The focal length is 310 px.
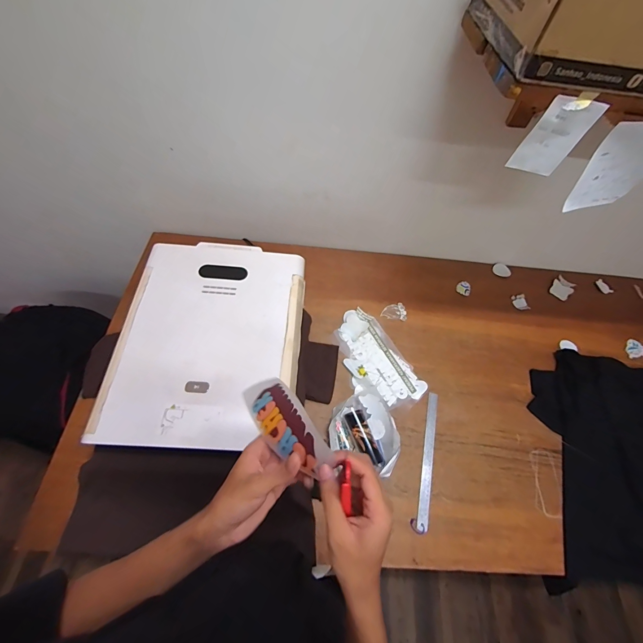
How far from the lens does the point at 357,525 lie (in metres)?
0.302

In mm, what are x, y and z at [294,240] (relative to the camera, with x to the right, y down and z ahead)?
(-95, -287, 1115)

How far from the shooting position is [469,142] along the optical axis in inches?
33.31

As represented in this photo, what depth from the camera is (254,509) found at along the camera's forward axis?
330mm

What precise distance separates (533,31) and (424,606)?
183.0 centimetres

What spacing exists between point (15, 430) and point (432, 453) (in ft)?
6.047

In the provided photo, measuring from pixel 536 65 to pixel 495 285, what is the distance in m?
0.819

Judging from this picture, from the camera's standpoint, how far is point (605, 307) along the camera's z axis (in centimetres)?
109.6

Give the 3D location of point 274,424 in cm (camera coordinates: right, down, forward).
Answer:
(-5.5, 12.0, 36.6)

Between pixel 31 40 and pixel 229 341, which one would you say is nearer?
pixel 229 341

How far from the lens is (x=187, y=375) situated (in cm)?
67.2

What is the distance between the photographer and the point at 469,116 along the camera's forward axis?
0.797 m

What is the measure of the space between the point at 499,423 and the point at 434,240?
611 millimetres

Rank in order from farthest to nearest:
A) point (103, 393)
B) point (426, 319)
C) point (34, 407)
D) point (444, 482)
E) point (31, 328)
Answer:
point (34, 407) > point (31, 328) > point (426, 319) > point (444, 482) > point (103, 393)

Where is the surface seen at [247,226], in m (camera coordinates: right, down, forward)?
(-0.260, -0.332, 1.092)

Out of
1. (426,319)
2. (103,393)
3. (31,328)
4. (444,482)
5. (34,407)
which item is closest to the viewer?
(103,393)

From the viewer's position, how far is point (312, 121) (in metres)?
0.831

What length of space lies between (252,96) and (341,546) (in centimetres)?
91.3

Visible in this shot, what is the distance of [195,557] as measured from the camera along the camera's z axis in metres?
0.333

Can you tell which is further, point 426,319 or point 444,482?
point 426,319

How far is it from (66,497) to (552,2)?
3.912 ft

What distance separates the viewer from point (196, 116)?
2.561 feet

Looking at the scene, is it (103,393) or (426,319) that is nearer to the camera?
(103,393)
